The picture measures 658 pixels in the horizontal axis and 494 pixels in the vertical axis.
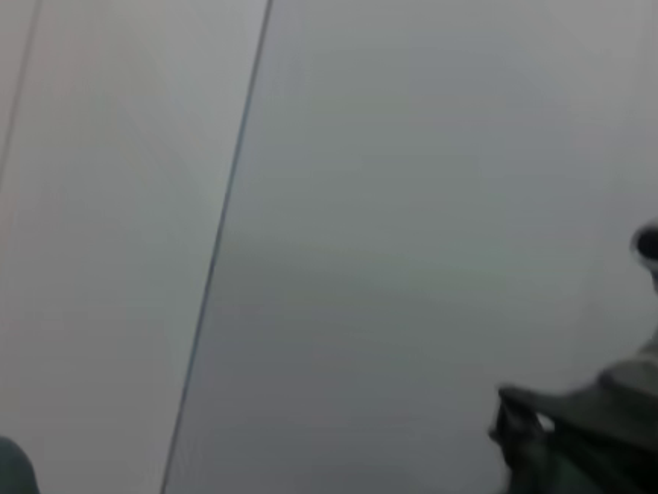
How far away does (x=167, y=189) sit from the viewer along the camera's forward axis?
86.5 cm

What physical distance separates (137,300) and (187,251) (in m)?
0.099

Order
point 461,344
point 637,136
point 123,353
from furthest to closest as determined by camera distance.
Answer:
point 637,136 → point 461,344 → point 123,353

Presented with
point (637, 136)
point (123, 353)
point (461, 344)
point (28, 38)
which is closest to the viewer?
point (28, 38)

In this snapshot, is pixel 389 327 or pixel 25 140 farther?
pixel 389 327

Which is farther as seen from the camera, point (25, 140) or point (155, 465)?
point (155, 465)

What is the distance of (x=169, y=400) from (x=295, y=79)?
369 mm

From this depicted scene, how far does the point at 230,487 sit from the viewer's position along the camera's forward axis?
99.4 cm

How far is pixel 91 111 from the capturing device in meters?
0.714

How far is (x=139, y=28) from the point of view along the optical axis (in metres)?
0.757

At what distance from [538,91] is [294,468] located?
474 millimetres

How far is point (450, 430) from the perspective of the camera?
0.972 metres

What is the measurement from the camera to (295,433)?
0.988 metres

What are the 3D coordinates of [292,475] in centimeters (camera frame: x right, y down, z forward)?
(-3.9, 24.5, 98.7)

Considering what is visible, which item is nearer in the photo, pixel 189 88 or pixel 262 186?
pixel 189 88

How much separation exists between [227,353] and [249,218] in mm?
149

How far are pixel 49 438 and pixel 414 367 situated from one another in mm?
391

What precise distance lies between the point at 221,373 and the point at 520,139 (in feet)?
1.325

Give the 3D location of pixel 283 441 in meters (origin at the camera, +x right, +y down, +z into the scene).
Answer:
(-0.049, 0.210, 0.990)

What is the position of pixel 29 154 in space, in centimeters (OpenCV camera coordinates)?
(-21.0, -6.5, 64.9)

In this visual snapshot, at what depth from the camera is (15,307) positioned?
67.1 centimetres

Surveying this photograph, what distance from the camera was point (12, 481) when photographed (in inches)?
18.02

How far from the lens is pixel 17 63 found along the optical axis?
0.618 meters
